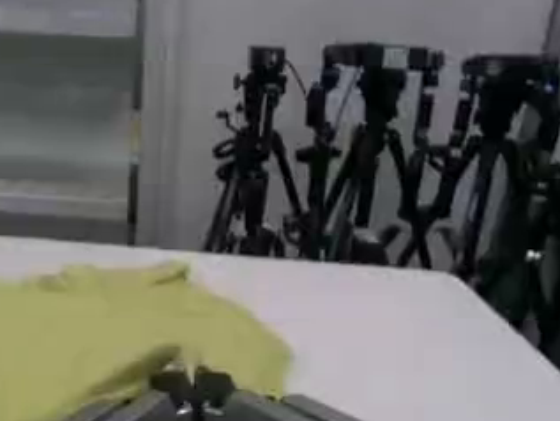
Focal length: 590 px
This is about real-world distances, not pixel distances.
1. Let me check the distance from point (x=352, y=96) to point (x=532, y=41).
0.70 m
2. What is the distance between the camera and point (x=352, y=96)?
1.44 m
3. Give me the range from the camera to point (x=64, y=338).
0.49 m
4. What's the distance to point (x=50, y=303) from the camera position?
0.55 m
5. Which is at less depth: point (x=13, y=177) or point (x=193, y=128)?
point (x=13, y=177)
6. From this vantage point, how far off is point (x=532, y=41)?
1.84 m
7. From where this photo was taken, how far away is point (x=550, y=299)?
1.44 m
